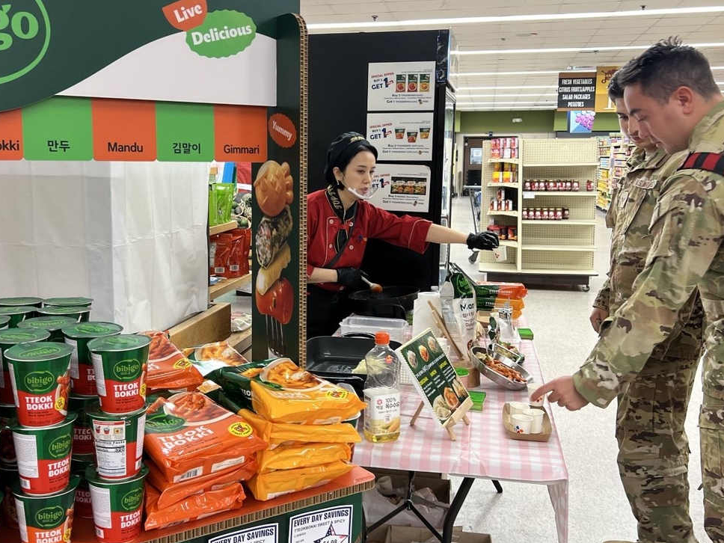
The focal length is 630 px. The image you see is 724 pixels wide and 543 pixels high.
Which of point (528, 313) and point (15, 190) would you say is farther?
point (528, 313)

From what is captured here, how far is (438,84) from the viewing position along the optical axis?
4045mm

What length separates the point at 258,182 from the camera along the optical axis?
2059mm

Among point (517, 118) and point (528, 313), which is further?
point (517, 118)

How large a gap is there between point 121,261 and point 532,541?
89.7 inches

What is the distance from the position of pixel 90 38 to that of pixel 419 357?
1307 mm

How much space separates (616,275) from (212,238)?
228cm

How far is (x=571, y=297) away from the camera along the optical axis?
8.67 m

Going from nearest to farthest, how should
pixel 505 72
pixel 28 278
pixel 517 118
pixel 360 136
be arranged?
pixel 28 278
pixel 360 136
pixel 505 72
pixel 517 118

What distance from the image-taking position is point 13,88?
144 centimetres

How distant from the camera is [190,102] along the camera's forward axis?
173cm

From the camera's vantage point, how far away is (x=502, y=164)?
362 inches

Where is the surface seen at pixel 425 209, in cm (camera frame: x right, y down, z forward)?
(43, -41, 423)

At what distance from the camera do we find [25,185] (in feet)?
8.13

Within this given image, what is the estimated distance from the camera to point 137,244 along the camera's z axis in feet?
9.07

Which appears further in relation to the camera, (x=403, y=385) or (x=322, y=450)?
(x=403, y=385)

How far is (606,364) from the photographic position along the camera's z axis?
2043mm

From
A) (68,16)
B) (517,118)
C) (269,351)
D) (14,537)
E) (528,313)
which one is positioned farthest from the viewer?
(517,118)

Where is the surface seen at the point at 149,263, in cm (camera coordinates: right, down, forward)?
(-98, -4, 289)

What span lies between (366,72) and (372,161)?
40.8 inches

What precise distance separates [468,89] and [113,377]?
68.4ft

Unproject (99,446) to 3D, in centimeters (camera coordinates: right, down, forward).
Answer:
(-50, 33, 120)

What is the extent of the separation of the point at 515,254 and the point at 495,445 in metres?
7.69
